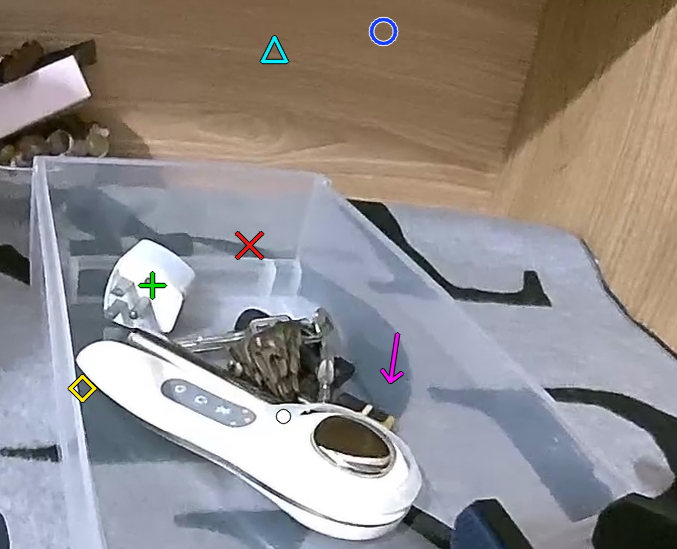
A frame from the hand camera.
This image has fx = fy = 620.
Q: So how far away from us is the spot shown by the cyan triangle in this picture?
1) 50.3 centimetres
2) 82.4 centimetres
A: 1
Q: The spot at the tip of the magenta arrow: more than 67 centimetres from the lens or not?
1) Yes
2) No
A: 2
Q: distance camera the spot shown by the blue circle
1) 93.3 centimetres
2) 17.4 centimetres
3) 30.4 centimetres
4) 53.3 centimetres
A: 4
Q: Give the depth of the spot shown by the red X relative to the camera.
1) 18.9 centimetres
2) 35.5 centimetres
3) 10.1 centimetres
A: 2
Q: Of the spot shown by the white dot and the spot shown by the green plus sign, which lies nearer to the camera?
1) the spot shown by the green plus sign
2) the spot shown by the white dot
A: 2
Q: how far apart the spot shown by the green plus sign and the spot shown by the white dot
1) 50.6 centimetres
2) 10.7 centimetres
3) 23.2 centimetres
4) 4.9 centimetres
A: 2
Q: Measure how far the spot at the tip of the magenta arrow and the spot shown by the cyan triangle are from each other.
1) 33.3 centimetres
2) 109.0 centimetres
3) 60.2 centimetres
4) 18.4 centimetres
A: 1
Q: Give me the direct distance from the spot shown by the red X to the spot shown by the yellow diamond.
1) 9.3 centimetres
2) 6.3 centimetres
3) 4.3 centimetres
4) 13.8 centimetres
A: 4
